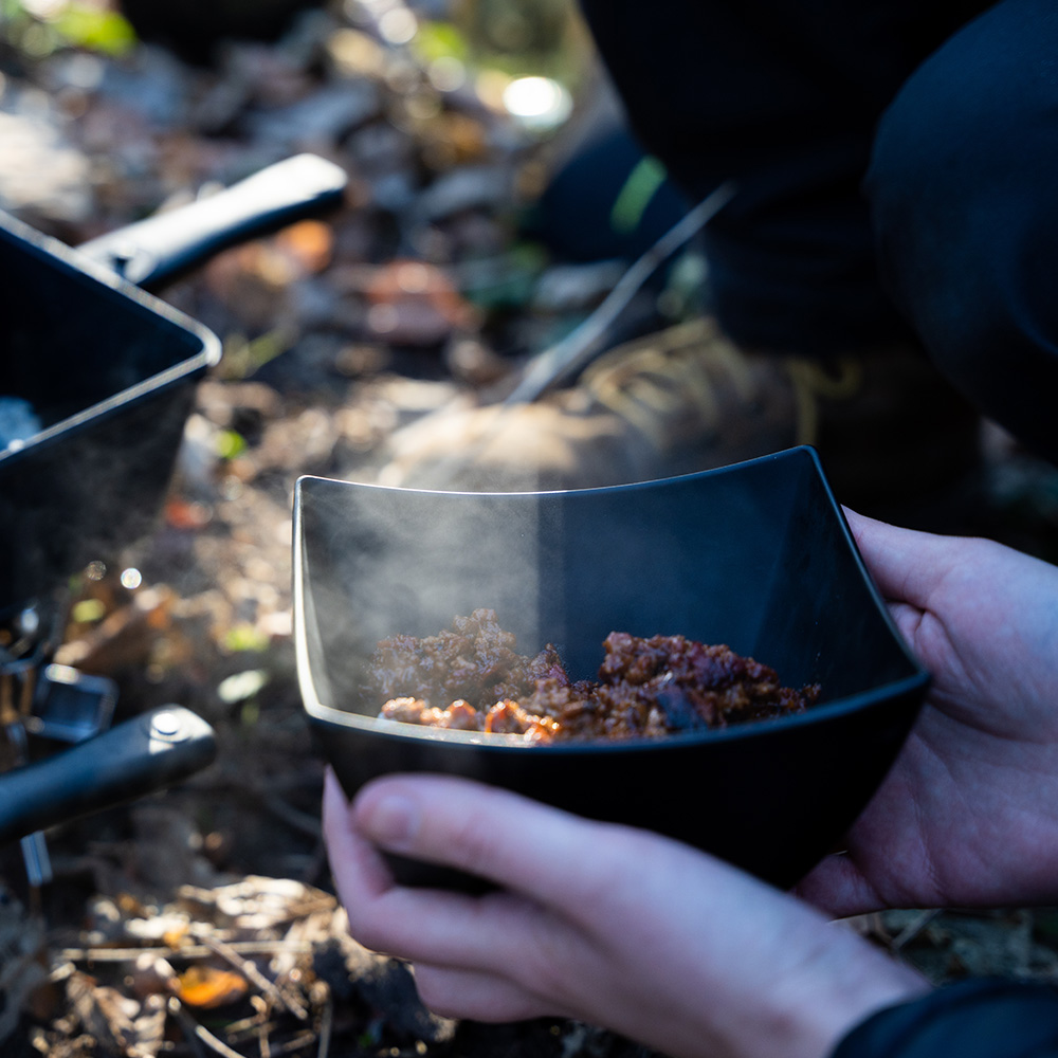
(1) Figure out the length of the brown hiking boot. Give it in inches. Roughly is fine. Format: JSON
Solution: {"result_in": 10}
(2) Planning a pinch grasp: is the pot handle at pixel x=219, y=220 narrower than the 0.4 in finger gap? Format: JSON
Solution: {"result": false}
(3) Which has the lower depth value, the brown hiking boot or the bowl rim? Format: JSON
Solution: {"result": "bowl rim"}
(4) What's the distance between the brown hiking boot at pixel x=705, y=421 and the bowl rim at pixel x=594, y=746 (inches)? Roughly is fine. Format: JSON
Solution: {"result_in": 14}
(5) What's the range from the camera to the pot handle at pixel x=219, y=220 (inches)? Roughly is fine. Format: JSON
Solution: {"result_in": 22}
